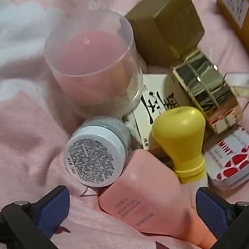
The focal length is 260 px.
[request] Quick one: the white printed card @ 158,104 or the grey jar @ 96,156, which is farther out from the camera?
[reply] white printed card
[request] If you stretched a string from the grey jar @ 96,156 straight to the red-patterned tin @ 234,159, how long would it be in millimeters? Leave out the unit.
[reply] 101
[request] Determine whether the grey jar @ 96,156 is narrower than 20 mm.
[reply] no
